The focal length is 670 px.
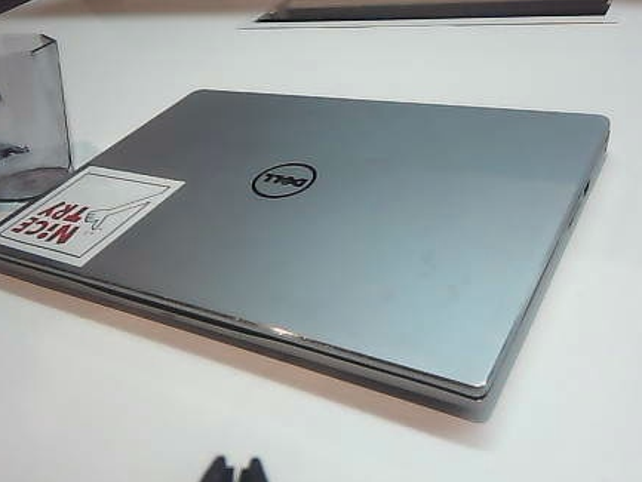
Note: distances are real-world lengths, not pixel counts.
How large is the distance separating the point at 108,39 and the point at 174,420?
0.64m

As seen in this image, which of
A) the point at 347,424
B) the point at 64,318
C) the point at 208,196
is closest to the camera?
the point at 347,424

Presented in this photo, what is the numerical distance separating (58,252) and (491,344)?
0.25 meters

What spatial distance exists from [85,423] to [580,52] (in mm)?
452

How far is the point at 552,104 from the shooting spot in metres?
0.47

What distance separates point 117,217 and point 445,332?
22.0 cm

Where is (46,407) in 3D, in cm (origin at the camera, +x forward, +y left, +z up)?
(31.2, 12.7, -7.7)

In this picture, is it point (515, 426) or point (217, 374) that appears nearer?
point (515, 426)

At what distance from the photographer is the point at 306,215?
0.37m

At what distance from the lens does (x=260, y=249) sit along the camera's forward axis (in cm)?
35.2

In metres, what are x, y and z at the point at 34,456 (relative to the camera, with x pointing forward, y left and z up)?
(0.289, 0.123, -0.092)

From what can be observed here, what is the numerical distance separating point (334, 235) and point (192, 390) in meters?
0.11

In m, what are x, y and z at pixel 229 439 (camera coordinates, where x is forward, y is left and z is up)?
(0.279, 0.038, -0.082)

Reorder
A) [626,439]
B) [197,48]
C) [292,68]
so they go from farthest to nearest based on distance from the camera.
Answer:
[197,48] > [292,68] > [626,439]

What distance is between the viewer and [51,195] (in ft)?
1.46

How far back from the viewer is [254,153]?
1.452 ft

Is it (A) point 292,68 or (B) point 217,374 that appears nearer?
(B) point 217,374

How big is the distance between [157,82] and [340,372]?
449 mm

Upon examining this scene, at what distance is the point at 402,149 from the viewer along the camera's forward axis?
1.360 feet

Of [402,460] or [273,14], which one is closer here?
[402,460]

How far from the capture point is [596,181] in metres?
0.39

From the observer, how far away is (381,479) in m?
0.25

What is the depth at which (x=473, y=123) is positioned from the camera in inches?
16.71
